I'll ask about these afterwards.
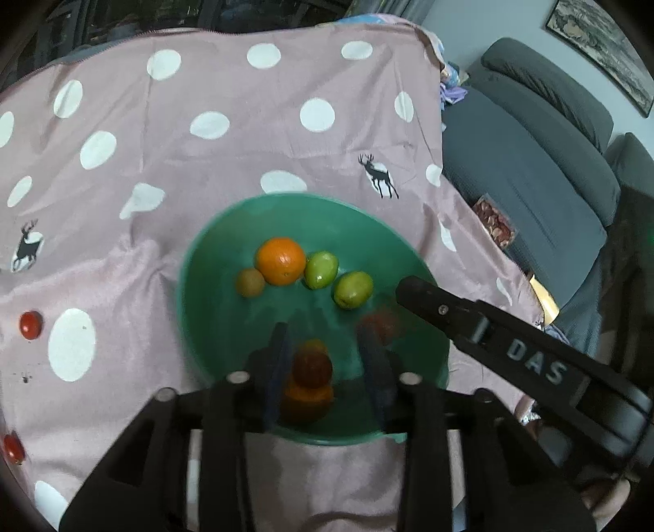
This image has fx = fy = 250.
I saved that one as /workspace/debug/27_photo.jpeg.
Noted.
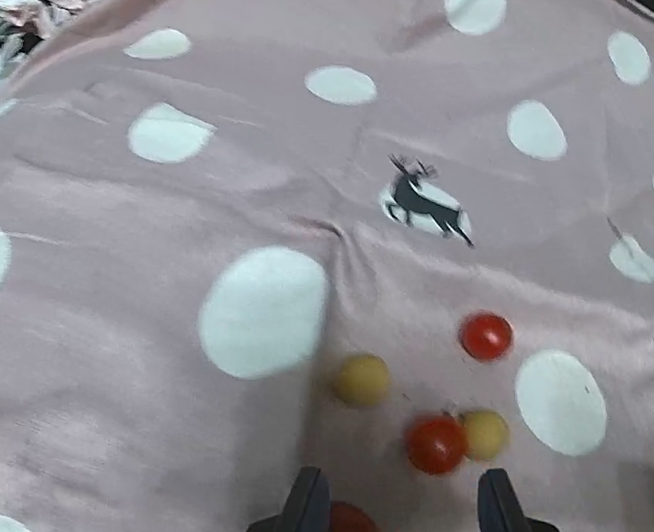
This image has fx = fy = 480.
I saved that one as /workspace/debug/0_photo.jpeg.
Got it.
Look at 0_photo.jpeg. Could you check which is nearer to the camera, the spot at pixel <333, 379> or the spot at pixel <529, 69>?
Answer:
The spot at pixel <333, 379>.
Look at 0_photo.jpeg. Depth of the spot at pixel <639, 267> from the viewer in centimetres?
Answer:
33.0 cm.
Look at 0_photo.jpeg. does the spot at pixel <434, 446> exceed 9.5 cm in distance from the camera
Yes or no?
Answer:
Yes.
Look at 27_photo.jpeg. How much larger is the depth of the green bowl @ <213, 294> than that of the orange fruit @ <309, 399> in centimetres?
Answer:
3.8 cm.
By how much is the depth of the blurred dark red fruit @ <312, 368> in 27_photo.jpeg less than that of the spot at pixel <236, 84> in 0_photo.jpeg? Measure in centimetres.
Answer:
24.5 cm.
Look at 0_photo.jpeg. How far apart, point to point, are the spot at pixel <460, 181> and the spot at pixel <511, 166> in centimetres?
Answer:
6.8 cm.
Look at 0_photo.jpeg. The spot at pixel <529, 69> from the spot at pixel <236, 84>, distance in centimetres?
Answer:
30.0 cm.
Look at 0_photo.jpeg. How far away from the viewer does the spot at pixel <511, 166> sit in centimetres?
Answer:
40.7 cm.
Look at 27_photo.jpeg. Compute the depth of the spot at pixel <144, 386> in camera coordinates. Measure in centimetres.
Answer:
13.9 cm.
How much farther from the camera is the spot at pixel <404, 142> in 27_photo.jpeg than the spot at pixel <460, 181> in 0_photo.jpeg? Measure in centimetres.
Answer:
7.5 cm.
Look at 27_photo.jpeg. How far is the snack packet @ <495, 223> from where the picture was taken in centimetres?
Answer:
46.4 cm.
